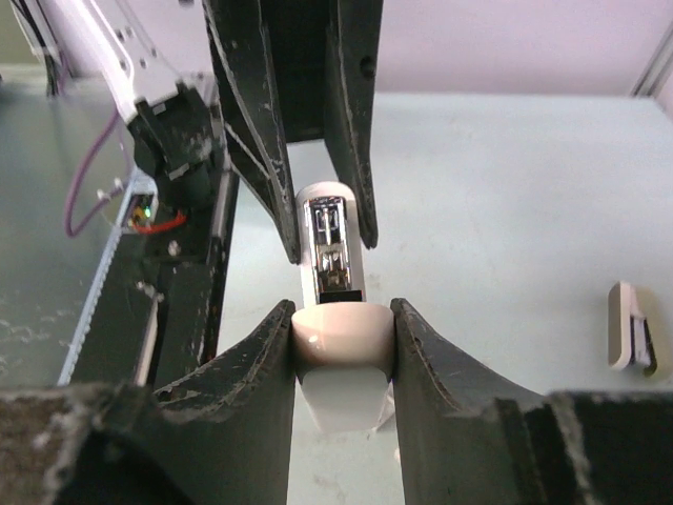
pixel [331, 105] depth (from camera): 0.224 m
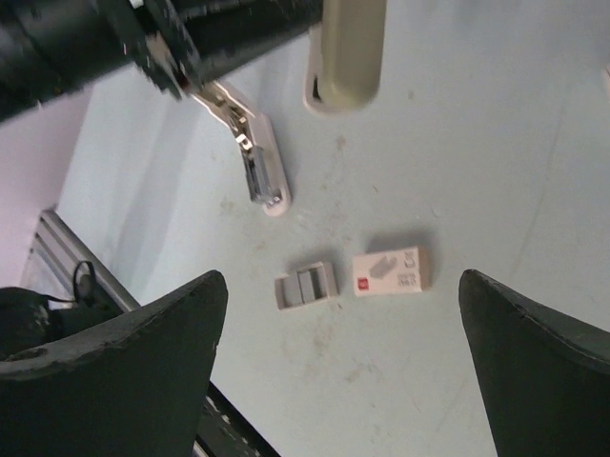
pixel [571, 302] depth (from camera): 0.228 m
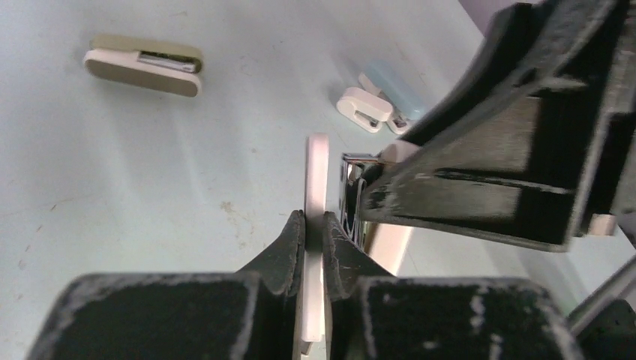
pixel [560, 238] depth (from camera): 0.119 m
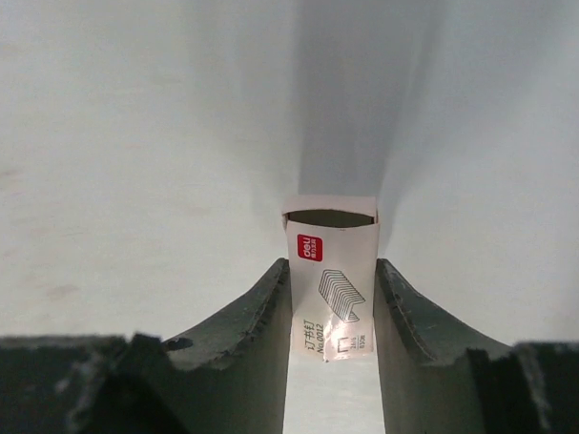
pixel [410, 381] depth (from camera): 0.072 m
